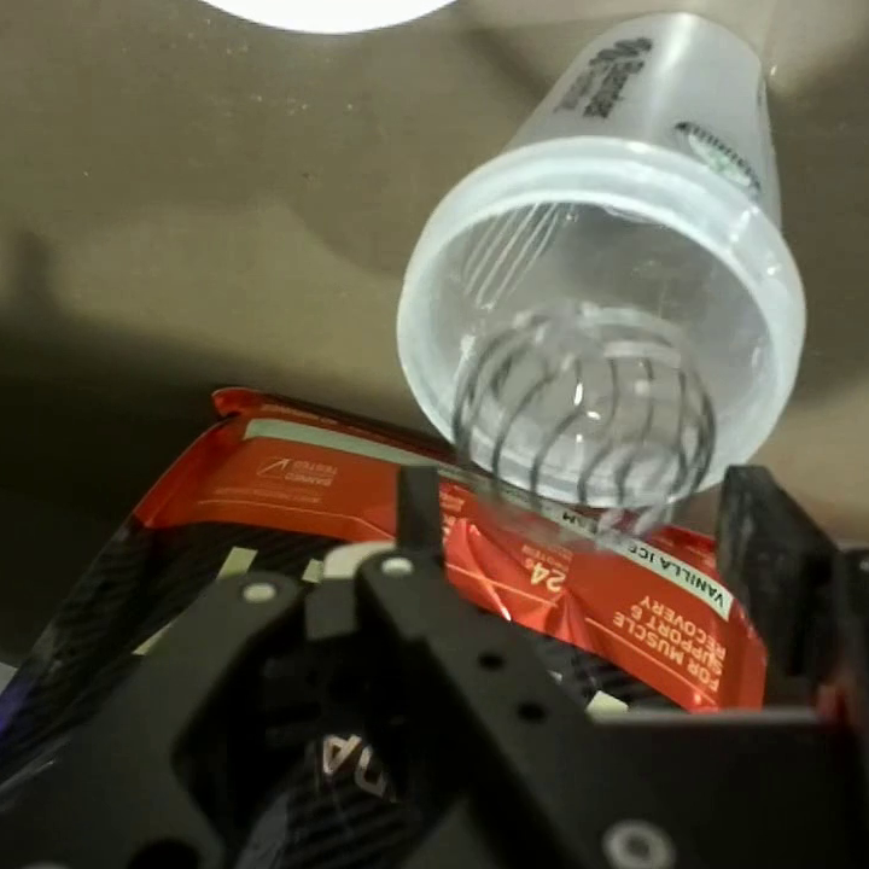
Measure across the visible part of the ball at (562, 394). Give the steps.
Actual span ≈ 6.7 cm
Opposite edges: (467, 353), (712, 458)
Apparent span = sqrt((712 - 467)^2 + (458 - 353)^2) = 267 px
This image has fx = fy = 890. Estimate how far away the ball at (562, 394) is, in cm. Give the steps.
Distance = focal length * actual span / apparent span = 890 * 6.7 / 267 = 22.3 cm
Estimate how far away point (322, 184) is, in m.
0.352
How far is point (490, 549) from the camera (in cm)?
36.7
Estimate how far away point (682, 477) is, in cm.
21.3
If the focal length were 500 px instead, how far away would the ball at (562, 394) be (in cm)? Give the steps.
Distance = focal length * actual span / apparent span = 500 * 6.7 / 267 = 12.5 cm
